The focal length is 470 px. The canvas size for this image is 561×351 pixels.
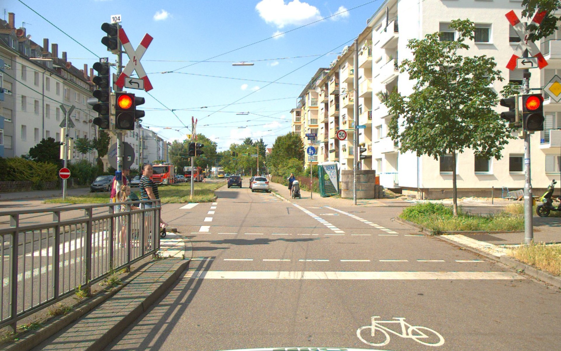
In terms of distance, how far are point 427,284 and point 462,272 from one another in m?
1.11

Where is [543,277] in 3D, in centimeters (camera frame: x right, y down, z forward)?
(383, 149, 700)

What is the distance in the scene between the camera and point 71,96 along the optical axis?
224 ft

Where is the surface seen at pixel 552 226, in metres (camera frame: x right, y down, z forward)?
(7.88, 1.50, 13.90)

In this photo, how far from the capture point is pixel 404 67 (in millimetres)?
16573

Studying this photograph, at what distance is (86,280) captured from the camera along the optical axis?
16.7 ft

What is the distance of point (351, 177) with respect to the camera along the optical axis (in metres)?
29.9

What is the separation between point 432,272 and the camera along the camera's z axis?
24.4ft

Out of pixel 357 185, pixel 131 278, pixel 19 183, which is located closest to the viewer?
pixel 131 278

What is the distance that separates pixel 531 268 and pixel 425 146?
865 centimetres

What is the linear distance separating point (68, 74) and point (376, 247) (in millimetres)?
69881

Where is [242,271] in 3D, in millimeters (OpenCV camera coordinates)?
(-664, 1485, 7454)

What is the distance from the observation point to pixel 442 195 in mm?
31637

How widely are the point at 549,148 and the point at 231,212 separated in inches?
943

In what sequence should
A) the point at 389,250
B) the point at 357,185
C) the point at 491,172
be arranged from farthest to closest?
the point at 491,172, the point at 357,185, the point at 389,250

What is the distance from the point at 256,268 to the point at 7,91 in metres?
52.1

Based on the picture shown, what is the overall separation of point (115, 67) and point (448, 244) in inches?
320

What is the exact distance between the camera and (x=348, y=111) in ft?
178

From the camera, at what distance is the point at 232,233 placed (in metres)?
12.2

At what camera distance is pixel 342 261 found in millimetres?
8320

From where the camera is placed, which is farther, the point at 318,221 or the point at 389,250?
the point at 318,221

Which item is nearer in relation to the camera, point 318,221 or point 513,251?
point 513,251

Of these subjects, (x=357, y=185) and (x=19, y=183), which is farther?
(x=19, y=183)
